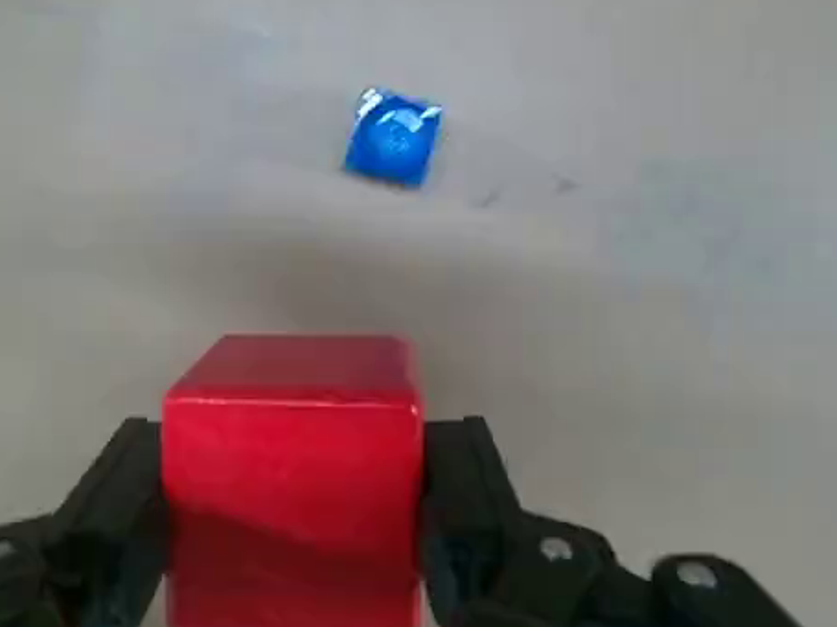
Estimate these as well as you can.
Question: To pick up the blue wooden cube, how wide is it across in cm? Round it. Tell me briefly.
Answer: Maybe 3 cm.

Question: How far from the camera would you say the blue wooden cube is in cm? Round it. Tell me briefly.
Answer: Looks like 27 cm.

